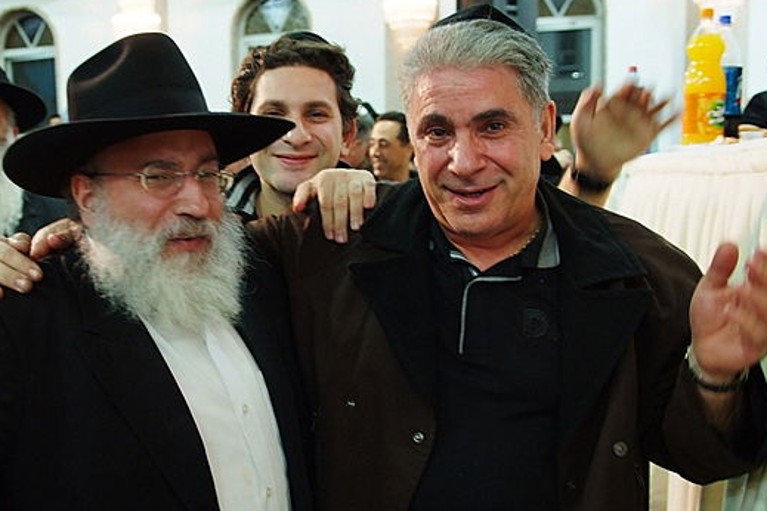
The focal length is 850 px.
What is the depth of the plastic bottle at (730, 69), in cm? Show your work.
Endpoints: (729, 15), (734, 139)
True size ≈ 31.8 cm
Size in pixels = √((734 - 729)² + (139 - 15)²) = 124 px
Depth = focal length × true size / size in pixels = 850 × 31.8 / 124 = 218.0 cm
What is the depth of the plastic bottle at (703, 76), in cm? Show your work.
Endpoints: (709, 7), (700, 143)
True size ≈ 32.0 cm
Size in pixels = √((709 - 700)² + (143 - 7)²) = 136 px
Depth = focal length × true size / size in pixels = 850 × 32.0 / 136 = 200.0 cm
